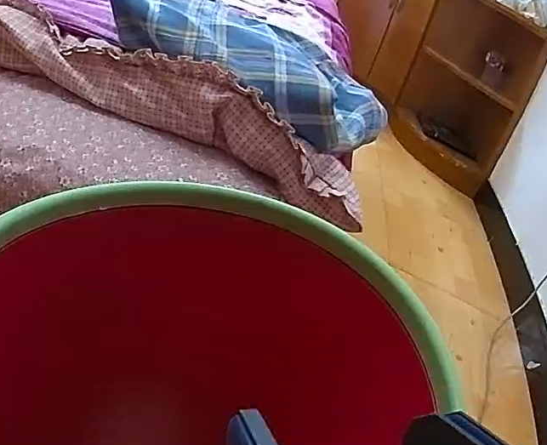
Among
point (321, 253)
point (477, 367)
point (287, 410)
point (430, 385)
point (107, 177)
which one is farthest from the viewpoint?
point (477, 367)

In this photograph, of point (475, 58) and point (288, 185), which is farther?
point (475, 58)

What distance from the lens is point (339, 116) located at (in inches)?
24.80

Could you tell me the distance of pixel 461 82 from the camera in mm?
2319

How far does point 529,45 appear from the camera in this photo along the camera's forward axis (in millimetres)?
1989

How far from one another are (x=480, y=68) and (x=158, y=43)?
2115mm

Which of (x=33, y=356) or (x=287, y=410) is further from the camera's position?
(x=287, y=410)

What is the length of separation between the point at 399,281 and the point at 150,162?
33.6cm

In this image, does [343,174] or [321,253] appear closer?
[321,253]

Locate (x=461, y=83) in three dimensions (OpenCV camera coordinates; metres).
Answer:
(0.926, -0.653, 2.326)

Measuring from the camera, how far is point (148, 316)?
0.304 meters

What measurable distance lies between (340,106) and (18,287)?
0.550 m

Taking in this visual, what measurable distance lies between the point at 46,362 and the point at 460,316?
1364 mm

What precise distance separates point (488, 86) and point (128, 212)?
2243 mm

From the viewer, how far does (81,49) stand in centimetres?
57.4

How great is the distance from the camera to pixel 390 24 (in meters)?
2.478

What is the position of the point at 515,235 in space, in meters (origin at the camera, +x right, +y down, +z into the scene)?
(0.912, 0.020, 1.793)

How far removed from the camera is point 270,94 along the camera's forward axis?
0.550 m

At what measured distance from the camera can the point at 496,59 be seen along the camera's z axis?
85.03 inches

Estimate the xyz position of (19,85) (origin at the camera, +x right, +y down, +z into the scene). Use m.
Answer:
(-0.305, -0.181, 0.586)

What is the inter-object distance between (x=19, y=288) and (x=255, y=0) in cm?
123.6

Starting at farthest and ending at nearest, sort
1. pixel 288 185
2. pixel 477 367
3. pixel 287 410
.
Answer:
pixel 477 367 > pixel 288 185 > pixel 287 410

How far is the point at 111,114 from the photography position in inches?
22.81
